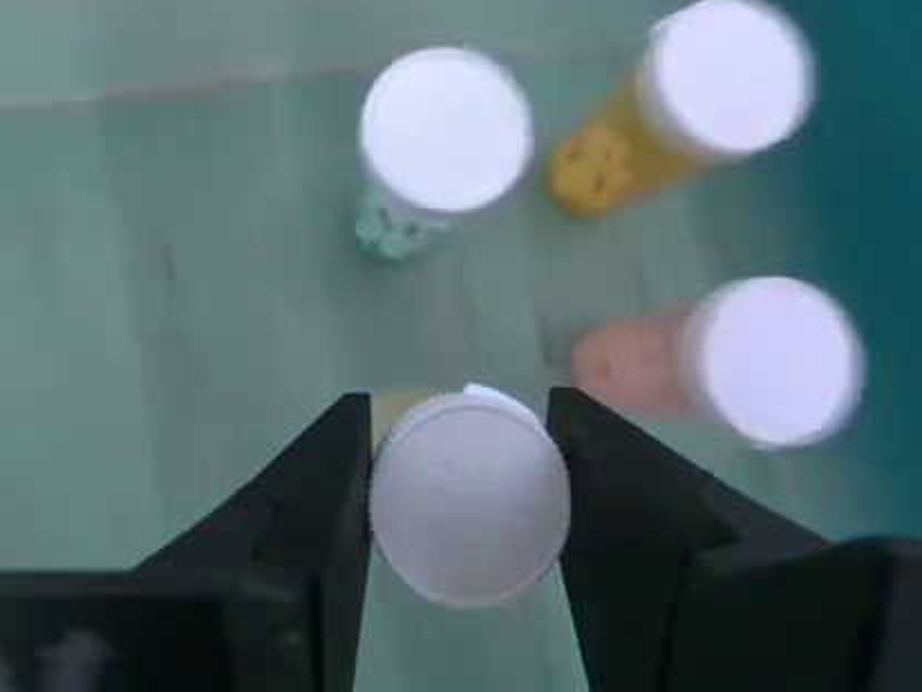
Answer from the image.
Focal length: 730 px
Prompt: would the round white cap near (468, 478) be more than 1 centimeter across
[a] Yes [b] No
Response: a

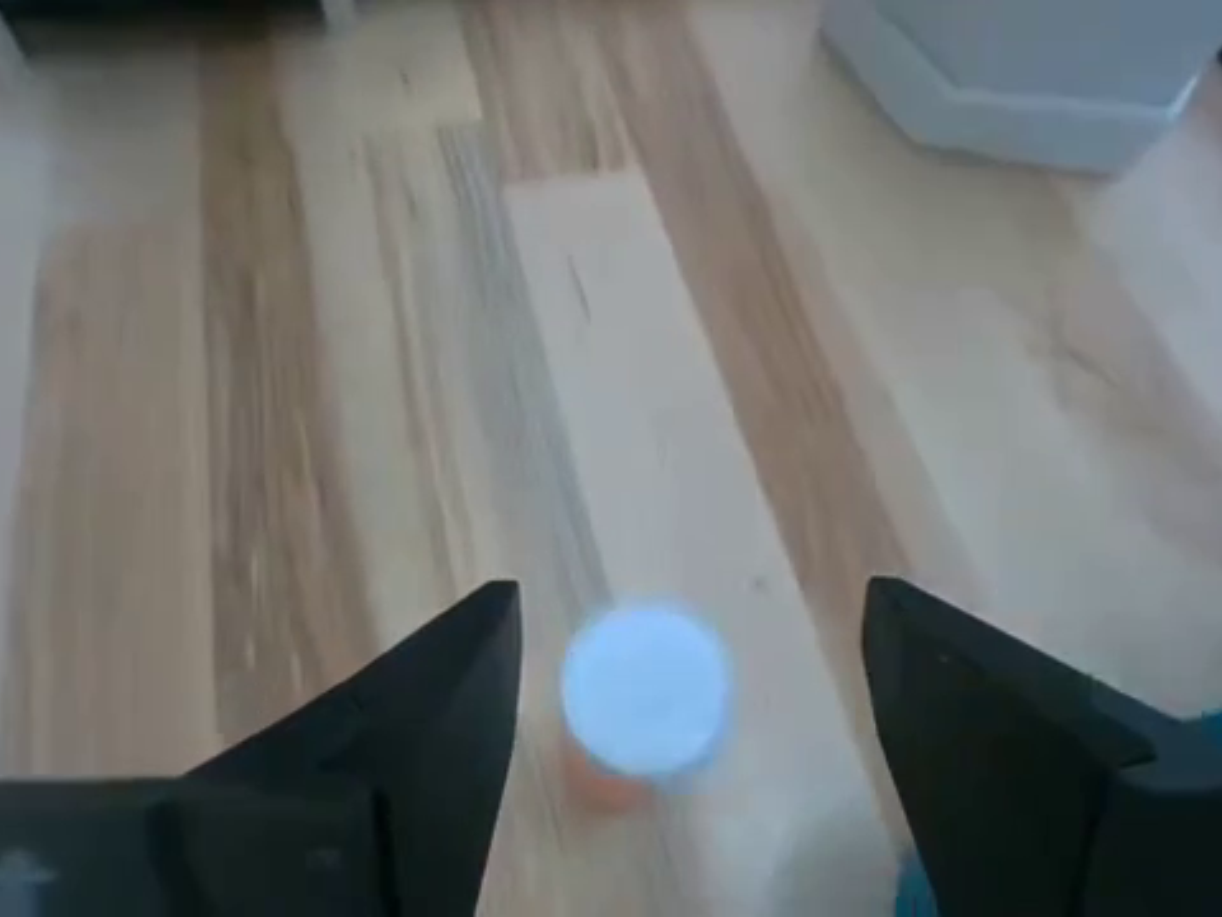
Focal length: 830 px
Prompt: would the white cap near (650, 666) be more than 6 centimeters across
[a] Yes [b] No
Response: b

